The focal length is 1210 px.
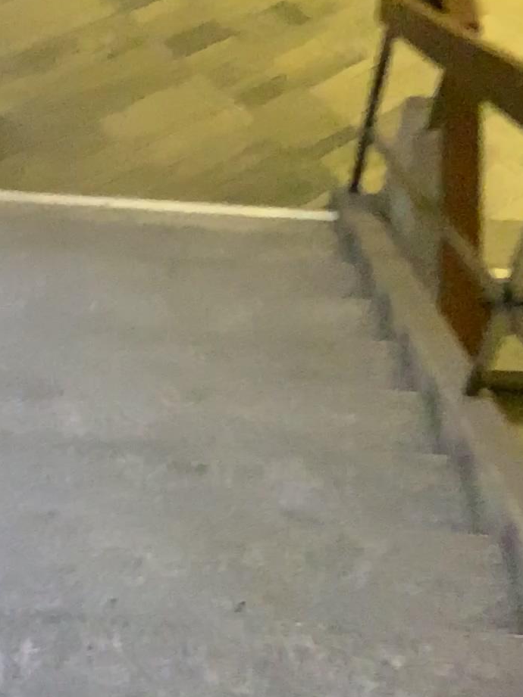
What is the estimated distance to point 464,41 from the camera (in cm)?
307

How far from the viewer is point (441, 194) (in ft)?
13.1

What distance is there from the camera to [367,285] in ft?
13.0

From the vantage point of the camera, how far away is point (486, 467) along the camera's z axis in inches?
109

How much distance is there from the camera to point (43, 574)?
219 cm

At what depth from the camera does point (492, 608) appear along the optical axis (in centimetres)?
230

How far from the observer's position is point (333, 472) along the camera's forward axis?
8.99ft

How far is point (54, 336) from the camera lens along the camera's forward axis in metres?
3.30

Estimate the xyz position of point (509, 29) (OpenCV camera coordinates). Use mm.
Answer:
(941, -1212, 4760)

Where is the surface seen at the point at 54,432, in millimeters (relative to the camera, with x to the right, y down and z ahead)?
(-479, 196, 2764)

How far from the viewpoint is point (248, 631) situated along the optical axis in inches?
83.7

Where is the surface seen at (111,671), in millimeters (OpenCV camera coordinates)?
(-249, 539, 1972)

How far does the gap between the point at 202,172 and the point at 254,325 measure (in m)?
1.49
